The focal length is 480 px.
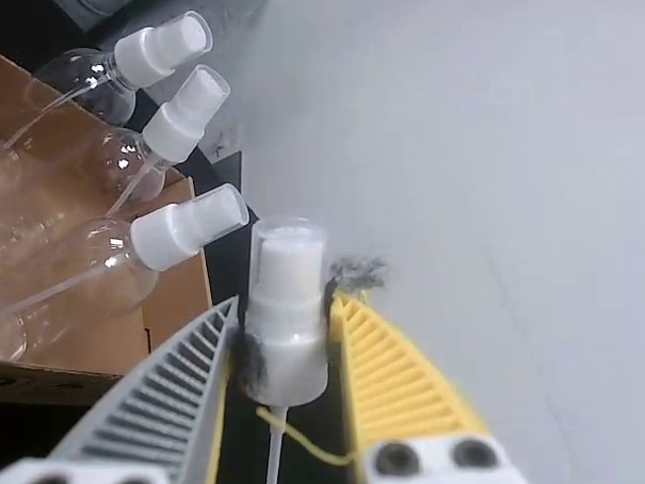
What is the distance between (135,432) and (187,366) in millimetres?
20

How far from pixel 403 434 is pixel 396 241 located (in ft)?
2.34

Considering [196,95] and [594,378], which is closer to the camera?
[196,95]

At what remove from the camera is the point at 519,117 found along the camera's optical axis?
707 mm

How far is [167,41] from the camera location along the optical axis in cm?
21.8

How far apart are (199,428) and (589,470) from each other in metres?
0.66

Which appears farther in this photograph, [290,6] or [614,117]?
[290,6]

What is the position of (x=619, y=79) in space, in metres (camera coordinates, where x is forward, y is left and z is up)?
(0.653, -0.395, 0.216)

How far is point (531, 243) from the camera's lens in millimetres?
667

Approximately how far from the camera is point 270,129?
1039 mm

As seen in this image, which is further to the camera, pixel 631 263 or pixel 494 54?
pixel 494 54

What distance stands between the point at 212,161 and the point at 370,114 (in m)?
0.42

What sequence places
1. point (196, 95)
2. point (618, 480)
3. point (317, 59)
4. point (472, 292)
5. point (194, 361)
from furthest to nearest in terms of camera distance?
point (317, 59)
point (472, 292)
point (618, 480)
point (196, 95)
point (194, 361)

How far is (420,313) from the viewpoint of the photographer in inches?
29.34

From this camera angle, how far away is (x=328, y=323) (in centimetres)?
12.7

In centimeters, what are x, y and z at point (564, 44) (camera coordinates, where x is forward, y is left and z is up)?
(70.3, -34.6, 28.3)

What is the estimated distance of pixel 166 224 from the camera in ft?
0.62

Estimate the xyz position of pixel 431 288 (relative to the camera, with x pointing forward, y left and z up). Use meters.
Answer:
(0.740, -0.165, -0.070)

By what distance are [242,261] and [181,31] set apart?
1.104 ft

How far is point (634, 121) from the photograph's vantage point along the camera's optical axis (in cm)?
63.2

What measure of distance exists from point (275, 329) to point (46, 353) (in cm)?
20.3

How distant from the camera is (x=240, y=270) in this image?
51.7 cm

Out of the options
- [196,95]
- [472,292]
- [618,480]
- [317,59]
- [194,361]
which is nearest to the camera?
[194,361]
